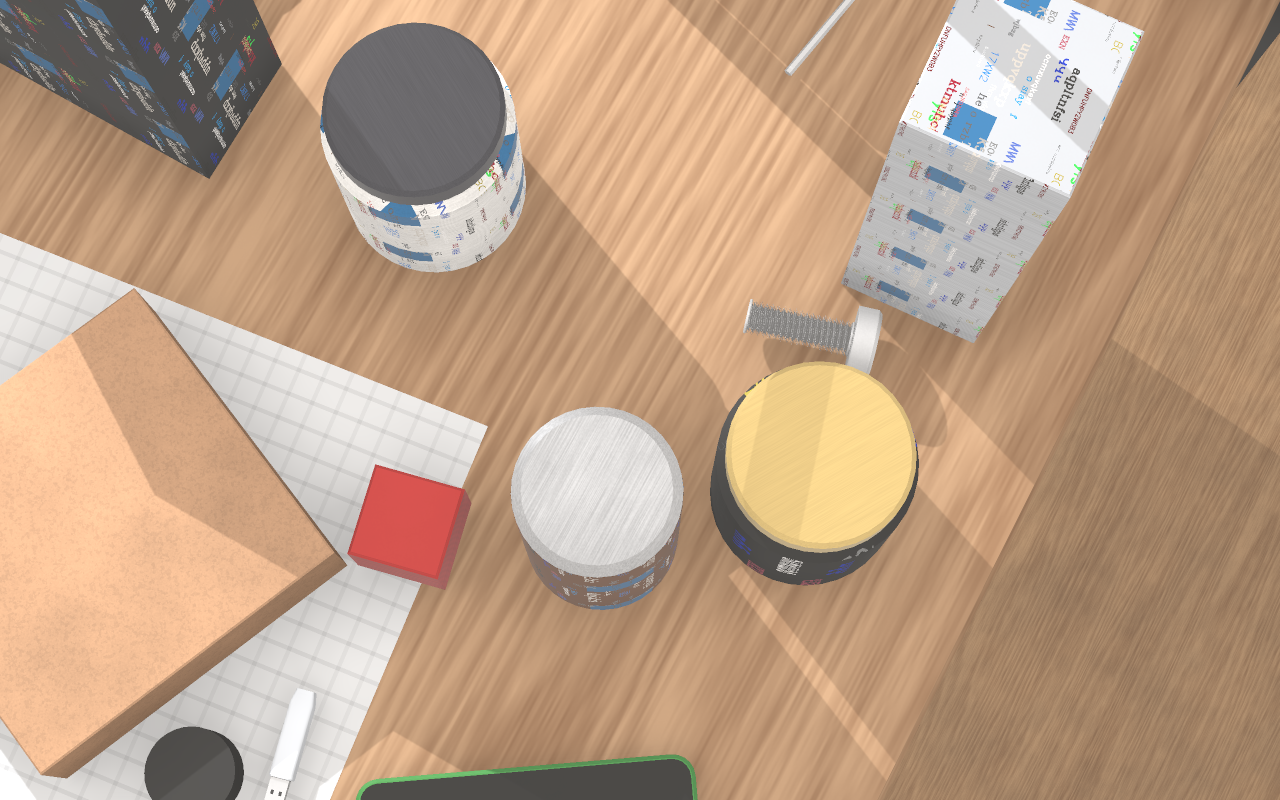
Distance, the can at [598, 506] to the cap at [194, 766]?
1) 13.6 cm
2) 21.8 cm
2
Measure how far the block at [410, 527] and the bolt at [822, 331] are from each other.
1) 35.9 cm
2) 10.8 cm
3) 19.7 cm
3
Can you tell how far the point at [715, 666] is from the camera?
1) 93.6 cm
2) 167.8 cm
1
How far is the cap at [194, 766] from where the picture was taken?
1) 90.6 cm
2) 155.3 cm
1
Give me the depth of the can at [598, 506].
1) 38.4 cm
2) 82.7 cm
2
